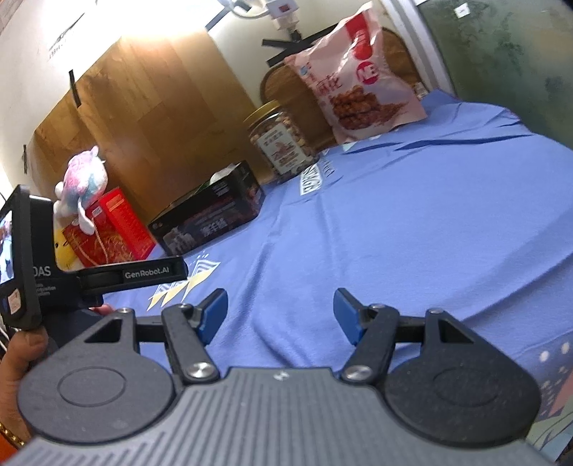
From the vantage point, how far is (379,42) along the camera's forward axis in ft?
1.18

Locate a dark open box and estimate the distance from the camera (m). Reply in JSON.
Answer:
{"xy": [211, 211], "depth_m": 0.440}

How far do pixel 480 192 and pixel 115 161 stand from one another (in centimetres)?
77.6

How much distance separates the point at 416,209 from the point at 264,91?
46.5 centimetres

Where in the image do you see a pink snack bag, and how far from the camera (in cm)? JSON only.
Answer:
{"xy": [362, 82], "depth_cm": 39.8}

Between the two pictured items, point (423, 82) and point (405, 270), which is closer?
point (405, 270)

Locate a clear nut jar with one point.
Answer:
(283, 143)

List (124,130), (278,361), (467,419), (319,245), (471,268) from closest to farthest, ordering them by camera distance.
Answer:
(467,419), (471,268), (278,361), (319,245), (124,130)

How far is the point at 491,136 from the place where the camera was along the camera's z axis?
24.7 centimetres

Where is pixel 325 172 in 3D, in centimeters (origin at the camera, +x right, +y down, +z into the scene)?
(7.5, -9.3, 42.1)

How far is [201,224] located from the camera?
452 millimetres

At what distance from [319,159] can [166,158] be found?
0.38 m

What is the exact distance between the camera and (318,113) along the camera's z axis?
0.56m

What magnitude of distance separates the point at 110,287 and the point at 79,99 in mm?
699

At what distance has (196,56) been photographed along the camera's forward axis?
0.50 meters

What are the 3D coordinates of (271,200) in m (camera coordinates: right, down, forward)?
(-0.013, -0.052, 0.473)

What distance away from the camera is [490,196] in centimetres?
18.6

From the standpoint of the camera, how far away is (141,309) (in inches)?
14.52

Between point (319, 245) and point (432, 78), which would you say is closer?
point (319, 245)

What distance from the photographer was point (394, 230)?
8.99 inches
